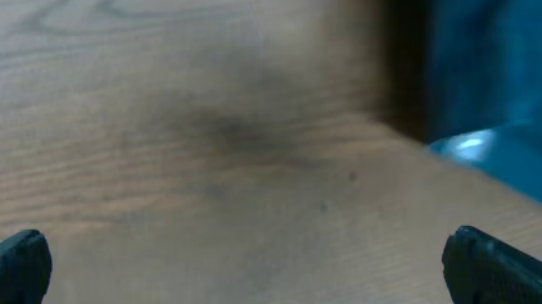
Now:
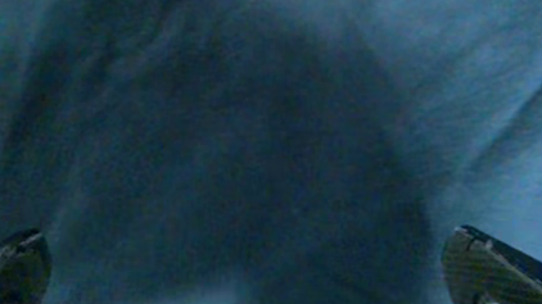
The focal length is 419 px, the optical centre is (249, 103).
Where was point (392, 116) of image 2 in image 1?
[230, 146]
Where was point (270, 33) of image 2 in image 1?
[191, 117]
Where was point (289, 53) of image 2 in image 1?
[197, 124]
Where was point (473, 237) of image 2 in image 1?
on the gripper
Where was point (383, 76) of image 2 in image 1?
[229, 133]
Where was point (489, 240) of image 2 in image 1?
on the gripper
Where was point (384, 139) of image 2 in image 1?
[226, 154]
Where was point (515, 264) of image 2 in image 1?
on the gripper
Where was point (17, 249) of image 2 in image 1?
on the gripper
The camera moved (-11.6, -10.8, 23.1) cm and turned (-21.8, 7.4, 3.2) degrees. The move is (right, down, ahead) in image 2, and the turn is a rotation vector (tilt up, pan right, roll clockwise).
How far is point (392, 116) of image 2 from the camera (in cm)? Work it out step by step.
In image 1: (230, 146)
Lens distortion: small
Without the rotation = (230, 146) rotated by (21.8, -7.4, -3.2) degrees = (171, -15)
Shift in x = 171 − 392 = -221 px
Pixels from centre = 171 − 249 = -78 px
Depth = (focal length × move right − pixels from centre × move ahead) / shift = (419 × (-11.6) − (-78) × 23.1) / (-221) = (-4860.4 − (-1801.8)) / (-221) = -3058.6 / (-221) = 13.8 cm
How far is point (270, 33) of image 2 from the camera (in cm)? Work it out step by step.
In image 1: (191, 117)
Lens distortion: small
Without the rotation = (191, 117) rotated by (21.8, -7.4, -3.2) degrees = (125, -45)
Shift in x = 125 − 270 = -145 px
Pixels from centre = 125 − 249 = -124 px
Depth = (focal length × move right − pixels from centre × move ahead) / shift = (419 × (-11.6) − (-124) × 23.1) / (-145) = (-4860.4 − (-2864.4)) / (-145) = -1996 / (-145) = 13.8 cm
